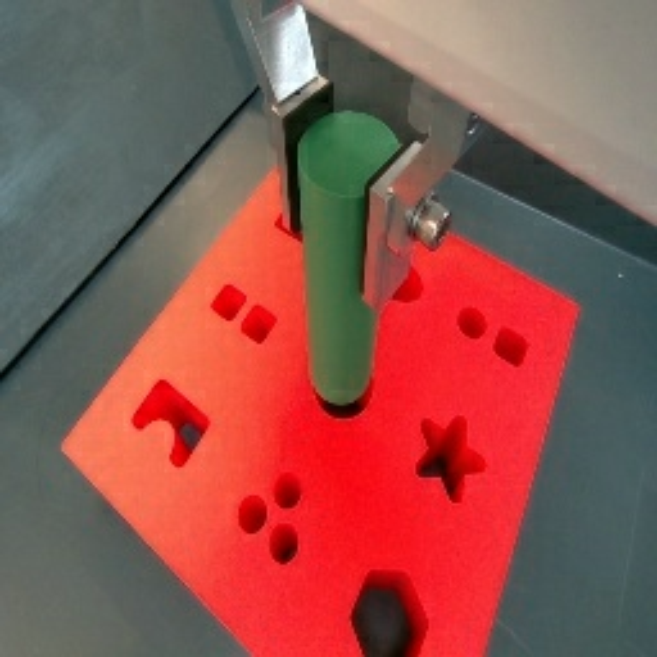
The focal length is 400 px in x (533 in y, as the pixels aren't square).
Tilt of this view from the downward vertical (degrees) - 32°
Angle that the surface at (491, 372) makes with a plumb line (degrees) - 89°
